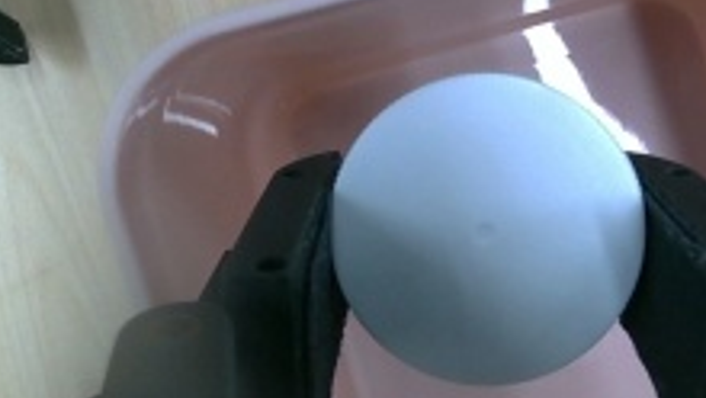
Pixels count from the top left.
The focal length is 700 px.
distance from camera to the pale blue-white ball at [486, 226]? Measure in cm. A rough figure will do. Just the number.
Answer:
9
